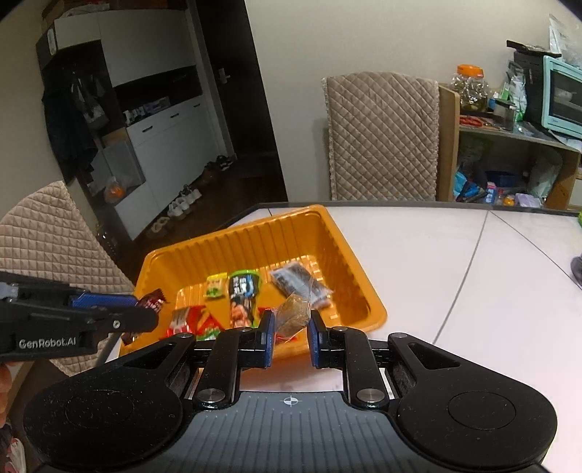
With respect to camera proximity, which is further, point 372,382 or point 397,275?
point 397,275

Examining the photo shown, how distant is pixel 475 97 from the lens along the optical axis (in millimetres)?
714

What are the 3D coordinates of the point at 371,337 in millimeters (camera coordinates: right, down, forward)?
(90, 96, 285)

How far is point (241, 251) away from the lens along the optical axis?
0.387 m

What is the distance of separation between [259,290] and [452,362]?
31.3 centimetres

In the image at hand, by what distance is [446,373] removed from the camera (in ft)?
0.198

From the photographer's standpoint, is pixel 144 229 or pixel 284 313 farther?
pixel 144 229

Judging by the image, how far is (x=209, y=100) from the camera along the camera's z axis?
102.46 inches

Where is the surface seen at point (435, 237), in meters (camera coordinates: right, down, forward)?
(0.229, -0.023, 0.389)

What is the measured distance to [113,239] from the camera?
192.6cm

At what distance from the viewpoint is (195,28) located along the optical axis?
2.077 meters

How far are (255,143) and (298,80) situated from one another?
6.430 ft

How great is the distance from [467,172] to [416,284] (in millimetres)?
971

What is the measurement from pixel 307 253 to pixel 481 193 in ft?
2.694

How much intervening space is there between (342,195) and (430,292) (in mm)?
842

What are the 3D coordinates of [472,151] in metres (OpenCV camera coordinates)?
(0.842, -0.464, 0.994)

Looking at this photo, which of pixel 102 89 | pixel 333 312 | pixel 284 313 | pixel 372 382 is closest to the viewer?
pixel 372 382

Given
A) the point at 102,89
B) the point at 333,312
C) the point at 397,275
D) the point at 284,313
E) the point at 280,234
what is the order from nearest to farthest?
the point at 284,313
the point at 333,312
the point at 397,275
the point at 280,234
the point at 102,89

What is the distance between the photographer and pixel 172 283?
38.5 centimetres

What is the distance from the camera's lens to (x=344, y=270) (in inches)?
11.55

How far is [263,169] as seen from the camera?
2651 millimetres

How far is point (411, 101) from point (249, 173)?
2.035m
